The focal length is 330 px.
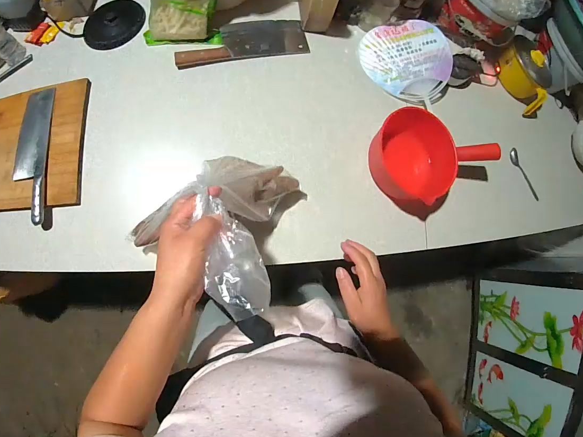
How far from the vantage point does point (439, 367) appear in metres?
1.40

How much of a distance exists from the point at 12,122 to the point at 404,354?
892 mm

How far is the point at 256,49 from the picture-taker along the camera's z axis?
620 millimetres

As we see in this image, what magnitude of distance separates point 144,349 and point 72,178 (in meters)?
0.43

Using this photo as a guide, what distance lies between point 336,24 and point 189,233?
0.62 meters

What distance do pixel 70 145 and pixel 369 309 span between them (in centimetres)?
61.5

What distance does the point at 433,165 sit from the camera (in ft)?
2.10

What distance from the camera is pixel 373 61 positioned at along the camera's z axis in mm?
654

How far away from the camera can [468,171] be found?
0.67 meters

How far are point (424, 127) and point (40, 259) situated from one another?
32.44 inches

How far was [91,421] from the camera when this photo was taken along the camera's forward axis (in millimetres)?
249

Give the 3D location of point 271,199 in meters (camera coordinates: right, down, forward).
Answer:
(-0.032, -0.030, 0.533)

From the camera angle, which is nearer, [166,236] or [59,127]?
[166,236]

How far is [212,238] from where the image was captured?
0.32 metres

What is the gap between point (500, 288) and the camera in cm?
120.9

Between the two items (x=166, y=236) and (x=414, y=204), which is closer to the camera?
(x=166, y=236)

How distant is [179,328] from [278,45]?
59.6 centimetres

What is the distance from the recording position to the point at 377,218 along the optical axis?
0.63 metres

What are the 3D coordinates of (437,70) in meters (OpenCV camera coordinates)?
(0.345, -0.331, 0.633)

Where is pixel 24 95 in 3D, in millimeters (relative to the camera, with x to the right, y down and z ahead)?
(-603, -290, 517)
